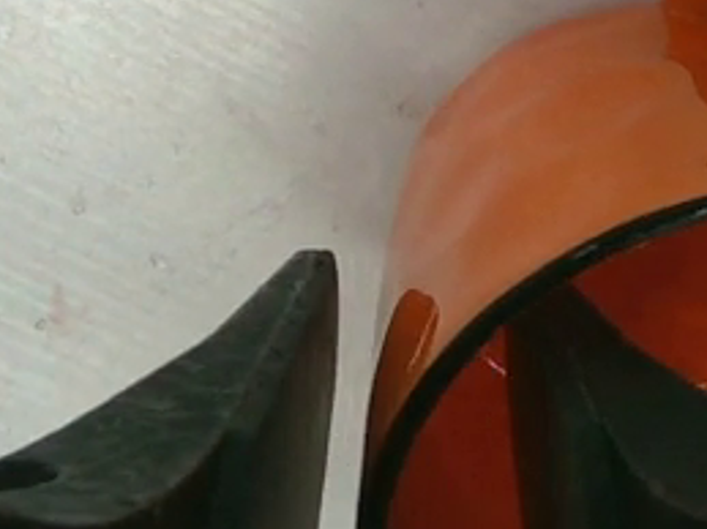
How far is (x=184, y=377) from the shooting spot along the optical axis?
100 mm

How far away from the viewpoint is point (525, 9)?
17.2 cm

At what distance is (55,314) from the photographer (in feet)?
0.674

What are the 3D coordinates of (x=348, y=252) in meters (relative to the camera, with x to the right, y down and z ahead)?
(-0.001, -0.002, 0.195)

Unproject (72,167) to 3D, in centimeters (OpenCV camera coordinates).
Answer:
(-4.9, -1.7, 19.1)

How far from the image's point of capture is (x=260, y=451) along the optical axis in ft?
0.280

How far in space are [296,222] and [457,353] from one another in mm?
93

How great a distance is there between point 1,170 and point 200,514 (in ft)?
0.467

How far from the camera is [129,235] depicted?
0.197 metres

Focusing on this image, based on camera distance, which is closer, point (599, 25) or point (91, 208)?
point (599, 25)

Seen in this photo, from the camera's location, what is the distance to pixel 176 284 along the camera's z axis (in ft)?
0.658

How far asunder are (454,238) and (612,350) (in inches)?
0.97

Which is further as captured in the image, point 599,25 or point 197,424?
point 599,25

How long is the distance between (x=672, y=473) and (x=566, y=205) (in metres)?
0.037

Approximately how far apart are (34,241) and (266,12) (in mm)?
61

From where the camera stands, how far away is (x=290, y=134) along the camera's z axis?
18.5 centimetres

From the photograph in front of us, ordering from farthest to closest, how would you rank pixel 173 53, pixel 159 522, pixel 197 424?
pixel 173 53, pixel 197 424, pixel 159 522

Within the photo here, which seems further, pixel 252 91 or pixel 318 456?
pixel 252 91

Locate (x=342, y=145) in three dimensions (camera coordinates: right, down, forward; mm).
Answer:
(-2, -21, 185)

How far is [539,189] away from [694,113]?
1.9cm

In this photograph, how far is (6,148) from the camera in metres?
0.190

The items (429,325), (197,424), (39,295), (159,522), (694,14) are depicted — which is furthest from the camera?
(39,295)

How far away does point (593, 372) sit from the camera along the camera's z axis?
9.9 cm
